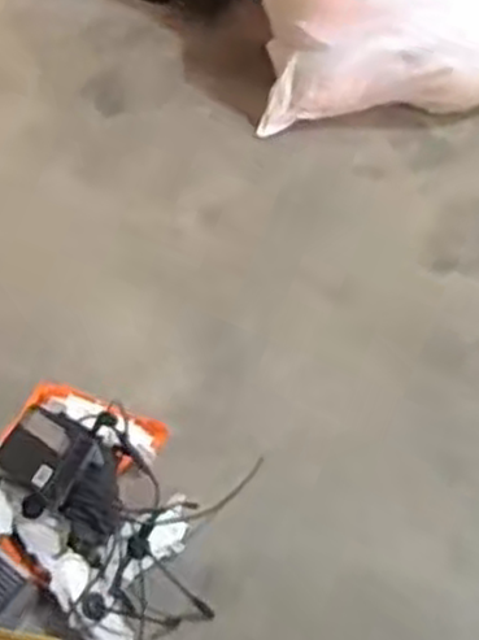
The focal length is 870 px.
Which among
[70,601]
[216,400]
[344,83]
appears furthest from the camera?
[344,83]

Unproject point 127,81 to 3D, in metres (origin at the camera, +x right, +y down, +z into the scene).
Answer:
(-0.226, -0.486, 1.712)

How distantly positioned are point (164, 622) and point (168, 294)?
0.50 m

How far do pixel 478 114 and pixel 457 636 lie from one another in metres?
0.96

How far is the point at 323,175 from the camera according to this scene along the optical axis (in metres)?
1.53

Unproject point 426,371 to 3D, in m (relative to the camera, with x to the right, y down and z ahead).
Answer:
(0.270, 0.070, 1.316)

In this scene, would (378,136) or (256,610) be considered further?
(378,136)

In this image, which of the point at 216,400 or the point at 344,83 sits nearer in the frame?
the point at 216,400

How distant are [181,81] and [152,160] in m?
0.28

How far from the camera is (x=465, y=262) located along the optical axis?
140.4cm

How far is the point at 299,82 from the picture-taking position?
151.1cm

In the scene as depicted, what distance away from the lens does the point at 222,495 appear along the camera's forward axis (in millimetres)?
1193

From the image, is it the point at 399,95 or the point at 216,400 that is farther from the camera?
the point at 399,95

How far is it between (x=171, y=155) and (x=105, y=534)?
2.409 feet

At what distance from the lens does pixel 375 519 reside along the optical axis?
1.12 metres

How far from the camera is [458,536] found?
3.622ft

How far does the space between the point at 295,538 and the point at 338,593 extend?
0.07 metres

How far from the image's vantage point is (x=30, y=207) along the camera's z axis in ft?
4.57

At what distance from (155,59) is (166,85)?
0.09 meters

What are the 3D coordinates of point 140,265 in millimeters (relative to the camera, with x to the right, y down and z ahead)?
(-160, -89, 1404)

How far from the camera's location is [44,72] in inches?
67.11

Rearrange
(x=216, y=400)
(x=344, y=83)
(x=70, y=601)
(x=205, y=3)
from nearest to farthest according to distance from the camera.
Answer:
1. (x=70, y=601)
2. (x=216, y=400)
3. (x=344, y=83)
4. (x=205, y=3)

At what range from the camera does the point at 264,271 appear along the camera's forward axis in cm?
139.8
